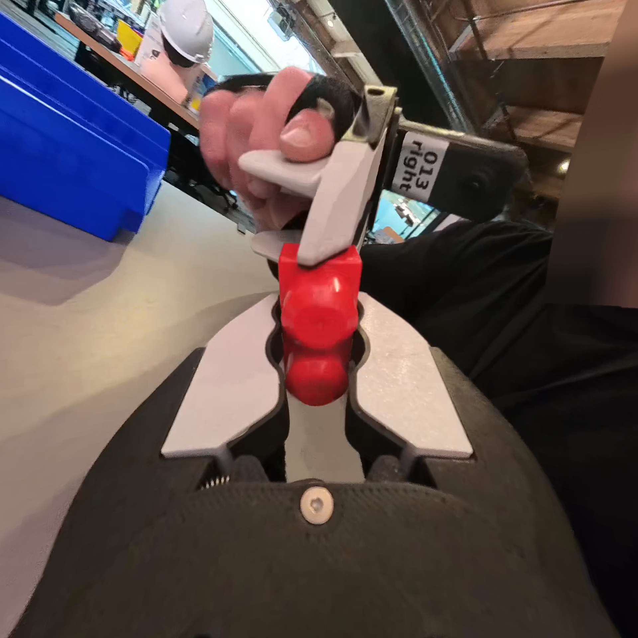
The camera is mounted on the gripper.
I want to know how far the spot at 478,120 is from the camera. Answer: around 396.1 cm
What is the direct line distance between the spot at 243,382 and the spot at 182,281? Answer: around 30.4 cm
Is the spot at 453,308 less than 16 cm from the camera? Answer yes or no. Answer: no
